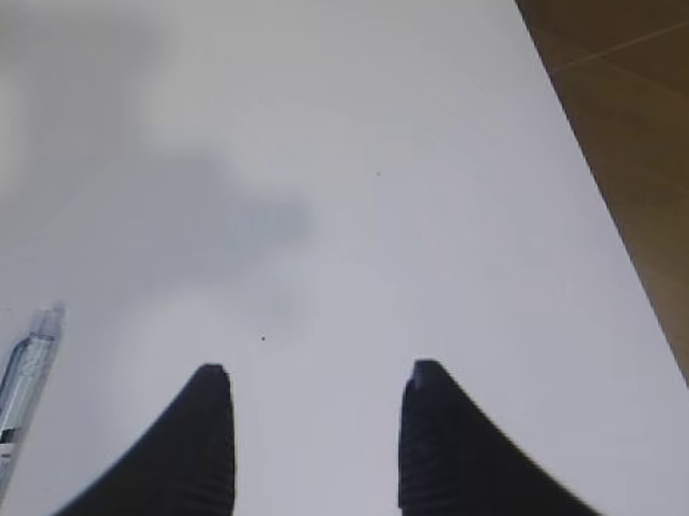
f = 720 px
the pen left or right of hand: left
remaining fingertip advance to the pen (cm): 19
